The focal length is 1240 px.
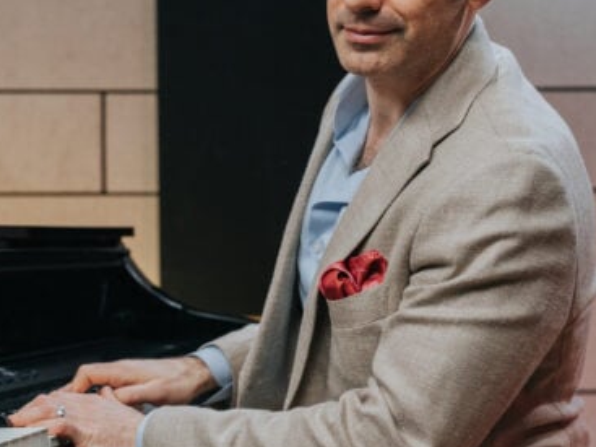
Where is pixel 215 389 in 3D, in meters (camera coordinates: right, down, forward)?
(-0.12, 0.24, 1.82)

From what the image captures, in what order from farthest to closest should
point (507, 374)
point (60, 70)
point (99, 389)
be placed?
point (60, 70) > point (99, 389) > point (507, 374)

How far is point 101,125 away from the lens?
13.0 feet

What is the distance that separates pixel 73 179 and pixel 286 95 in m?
0.74

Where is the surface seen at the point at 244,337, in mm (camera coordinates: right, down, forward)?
(-82, 174, 1894)

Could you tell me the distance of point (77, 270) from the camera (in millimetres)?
2097

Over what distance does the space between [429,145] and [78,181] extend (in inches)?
105

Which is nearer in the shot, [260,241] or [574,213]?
[574,213]

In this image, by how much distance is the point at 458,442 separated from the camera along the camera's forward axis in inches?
51.3

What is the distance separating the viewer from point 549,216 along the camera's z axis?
4.30ft

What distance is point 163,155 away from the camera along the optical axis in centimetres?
396

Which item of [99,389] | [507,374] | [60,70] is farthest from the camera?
[60,70]

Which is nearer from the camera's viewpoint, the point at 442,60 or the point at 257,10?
the point at 442,60

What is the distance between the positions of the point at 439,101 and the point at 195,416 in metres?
0.46

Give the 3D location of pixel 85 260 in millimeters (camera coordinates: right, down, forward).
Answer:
(-368, 64, 2126)

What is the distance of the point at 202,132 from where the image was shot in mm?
3984

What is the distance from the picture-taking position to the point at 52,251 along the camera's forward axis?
202 centimetres

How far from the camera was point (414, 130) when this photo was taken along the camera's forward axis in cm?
145

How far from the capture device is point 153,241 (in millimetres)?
4008

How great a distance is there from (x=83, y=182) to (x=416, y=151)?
8.73 feet

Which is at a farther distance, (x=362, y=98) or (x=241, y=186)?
(x=241, y=186)

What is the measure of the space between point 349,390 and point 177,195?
104 inches

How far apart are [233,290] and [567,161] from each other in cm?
269
